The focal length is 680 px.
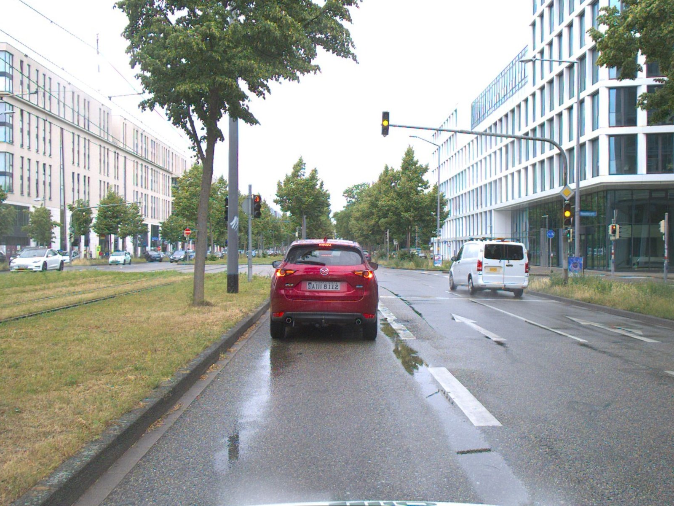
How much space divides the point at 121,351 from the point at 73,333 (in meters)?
2.51

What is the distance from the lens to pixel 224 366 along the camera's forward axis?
878 cm

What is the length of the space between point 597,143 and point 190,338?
5013cm

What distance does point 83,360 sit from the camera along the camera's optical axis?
8.23m

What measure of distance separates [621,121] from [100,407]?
52004mm

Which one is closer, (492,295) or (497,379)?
(497,379)

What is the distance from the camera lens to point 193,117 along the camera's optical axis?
15.5 metres

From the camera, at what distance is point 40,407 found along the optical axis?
6.01 m

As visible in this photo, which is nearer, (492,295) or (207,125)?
(207,125)

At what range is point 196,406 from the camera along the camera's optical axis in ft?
21.5

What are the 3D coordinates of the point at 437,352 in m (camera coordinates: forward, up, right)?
(10.21, -1.42, 1.50)

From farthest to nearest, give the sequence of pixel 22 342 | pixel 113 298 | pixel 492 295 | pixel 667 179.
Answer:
pixel 667 179, pixel 492 295, pixel 113 298, pixel 22 342

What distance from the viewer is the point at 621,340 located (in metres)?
12.0

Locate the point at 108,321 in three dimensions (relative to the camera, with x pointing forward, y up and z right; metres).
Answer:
(13.05, -1.24, -4.36)

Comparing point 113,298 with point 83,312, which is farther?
point 113,298

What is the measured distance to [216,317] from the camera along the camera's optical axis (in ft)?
42.7

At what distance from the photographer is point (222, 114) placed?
53.7 feet

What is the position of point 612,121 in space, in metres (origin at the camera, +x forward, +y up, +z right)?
(50.53, 9.35, 20.57)

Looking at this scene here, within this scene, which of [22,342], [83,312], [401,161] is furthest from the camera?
[401,161]

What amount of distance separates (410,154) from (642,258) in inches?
986

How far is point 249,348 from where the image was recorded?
34.9ft

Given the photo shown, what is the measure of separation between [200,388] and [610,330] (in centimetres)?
925

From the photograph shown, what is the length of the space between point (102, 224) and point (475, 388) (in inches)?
3042
